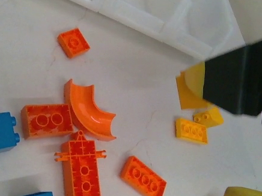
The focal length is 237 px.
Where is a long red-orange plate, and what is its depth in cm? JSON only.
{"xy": [84, 190], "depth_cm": 23.6}
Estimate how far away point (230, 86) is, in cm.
20.1
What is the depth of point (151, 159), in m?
0.33
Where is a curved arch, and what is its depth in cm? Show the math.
Pixel: (90, 109)
Edges: (66, 82), (110, 140)
Size in pixels = sqrt((110 - 66)^2 + (140 - 82)^2) = 73 px
Physical size ≈ 8.5 cm
Distance from the camera = focal length * physical size / size in pixels = 237 * 8.5 / 73 = 27.6 cm
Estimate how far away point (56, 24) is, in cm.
30.6
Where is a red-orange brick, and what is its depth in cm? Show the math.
Pixel: (46, 120)
Edges: (22, 122), (71, 118)
Size in pixels = sqrt((71 - 22)^2 + (122 - 118)^2) = 49 px
Physical size ≈ 5.0 cm
Distance from the camera = focal length * physical size / size in pixels = 237 * 5.0 / 49 = 24.2 cm
